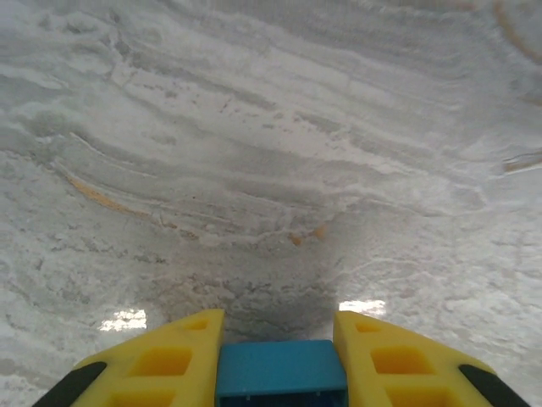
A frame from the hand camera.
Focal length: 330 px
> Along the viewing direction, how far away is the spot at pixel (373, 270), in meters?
0.106 m
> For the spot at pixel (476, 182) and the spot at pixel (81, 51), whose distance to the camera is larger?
The spot at pixel (476, 182)
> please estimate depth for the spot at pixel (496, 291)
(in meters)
0.115 m
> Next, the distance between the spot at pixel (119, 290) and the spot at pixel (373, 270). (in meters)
0.077 m
